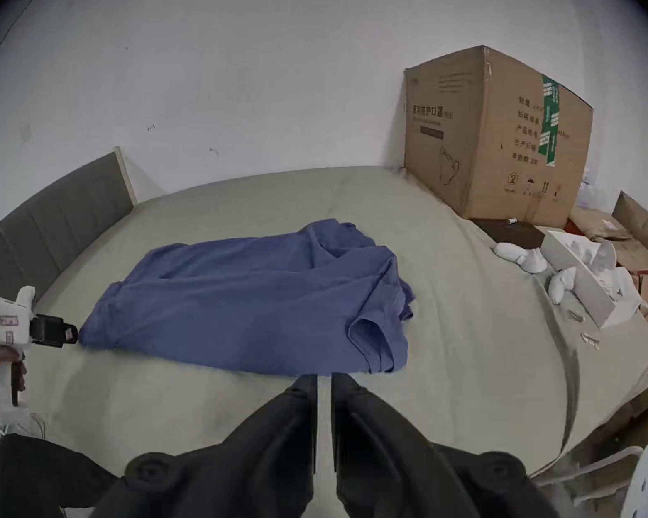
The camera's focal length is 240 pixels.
Query: I want to know how far the spot at pixel (438,191) is from the camera.
[a] 0.76 meters
[b] 1.61 meters
Result: a
Query: Is the spot at pixel (372,222) nearer than 1 meter to the camera or not?
[a] Yes
[b] No
Result: a
Query: i need the depth for the spot at pixel (124,256)
[a] 3.49 meters
[b] 1.04 meters
[c] 0.57 meters
[d] 1.90 meters
Result: c
